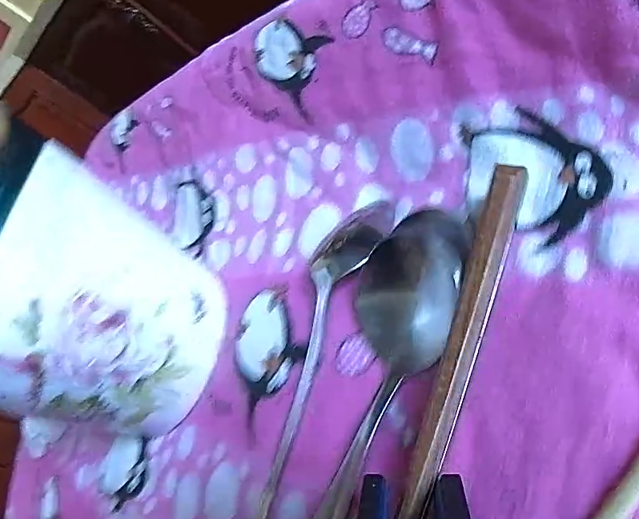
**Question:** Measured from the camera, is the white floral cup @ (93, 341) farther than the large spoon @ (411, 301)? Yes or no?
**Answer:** yes

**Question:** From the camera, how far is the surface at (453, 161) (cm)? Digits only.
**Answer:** 16.8

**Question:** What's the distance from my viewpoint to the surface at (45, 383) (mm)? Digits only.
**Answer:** 162

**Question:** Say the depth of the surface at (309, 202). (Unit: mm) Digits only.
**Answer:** 213

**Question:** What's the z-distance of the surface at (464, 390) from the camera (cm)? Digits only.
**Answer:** 12.1

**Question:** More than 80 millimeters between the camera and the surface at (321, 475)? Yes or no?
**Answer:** yes

